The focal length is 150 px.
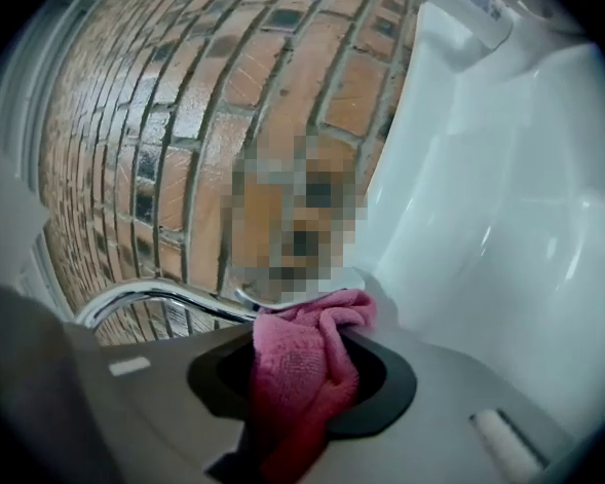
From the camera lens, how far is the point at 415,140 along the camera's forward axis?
11.6 cm

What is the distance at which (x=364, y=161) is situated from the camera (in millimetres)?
151

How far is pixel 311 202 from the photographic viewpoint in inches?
5.97

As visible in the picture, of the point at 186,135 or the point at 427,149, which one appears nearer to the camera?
the point at 427,149

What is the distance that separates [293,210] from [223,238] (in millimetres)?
100

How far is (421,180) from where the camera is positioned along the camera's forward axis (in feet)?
0.375

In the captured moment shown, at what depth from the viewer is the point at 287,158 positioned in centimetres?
15.4

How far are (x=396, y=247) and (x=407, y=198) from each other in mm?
47

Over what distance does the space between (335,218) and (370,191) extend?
0.169ft

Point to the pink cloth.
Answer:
[301,385]

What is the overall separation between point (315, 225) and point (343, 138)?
0.323 ft

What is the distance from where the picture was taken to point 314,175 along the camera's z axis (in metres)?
0.158

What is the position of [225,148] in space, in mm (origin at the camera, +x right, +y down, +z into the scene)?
(-87, -106, 150)

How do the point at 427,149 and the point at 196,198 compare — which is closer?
the point at 427,149

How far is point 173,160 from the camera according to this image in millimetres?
153

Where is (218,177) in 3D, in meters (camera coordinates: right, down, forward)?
(-0.098, -0.076, 0.161)

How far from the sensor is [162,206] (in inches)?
6.76

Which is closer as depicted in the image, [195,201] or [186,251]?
[195,201]
